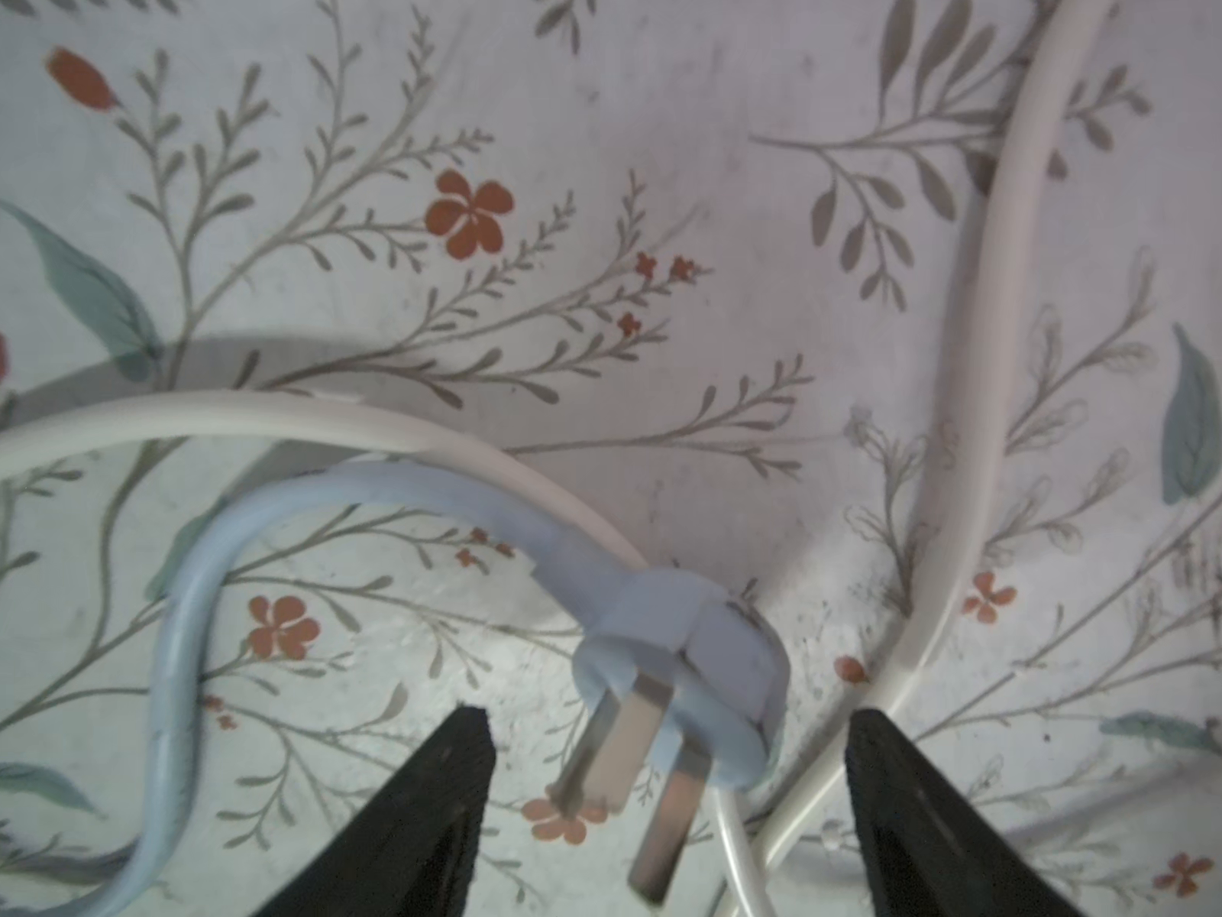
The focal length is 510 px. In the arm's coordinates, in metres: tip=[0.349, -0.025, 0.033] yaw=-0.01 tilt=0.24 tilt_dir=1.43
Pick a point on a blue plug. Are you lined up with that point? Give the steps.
Blue plug: pixel (686, 674)
Spot straight below the gripper: (671, 741)
Gap right in the picture ~ 0.003 m
Gap up in the picture ~ 0.023 m
Picture right, in the arm's axes = (cos(yaw), sin(yaw)) = (cos(-0.01), sin(-0.01)) = (1.000, -0.010)
Picture up, in the arm's axes = (-sin(yaw), cos(yaw)) = (0.010, 1.000)
Move = gap right * picture right + gap up * picture up = 0.003 * (1.000, -0.010) + 0.023 * (0.010, 1.000) = (0.003, 0.023) m
New position = tip + move = (0.349, -0.025) + (0.003, 0.023) = (0.352, -0.002) m
Distance to move = sqrt(0.003**2 + 0.023**2) = 0.023 m
Lined up (within 0.02 m)? 0.023 >= 0.02, so no
